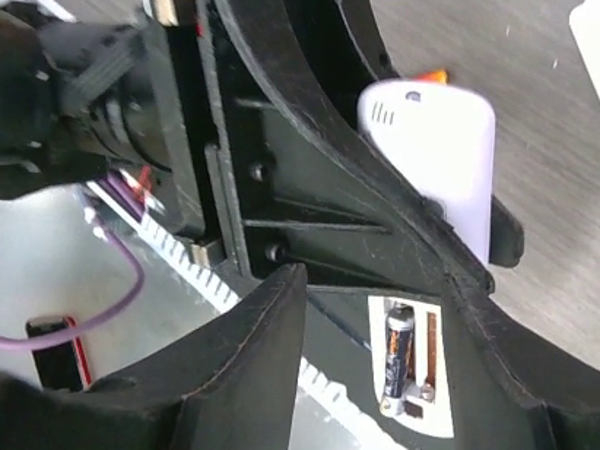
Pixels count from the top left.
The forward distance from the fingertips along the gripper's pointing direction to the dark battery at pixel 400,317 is 2 centimeters.
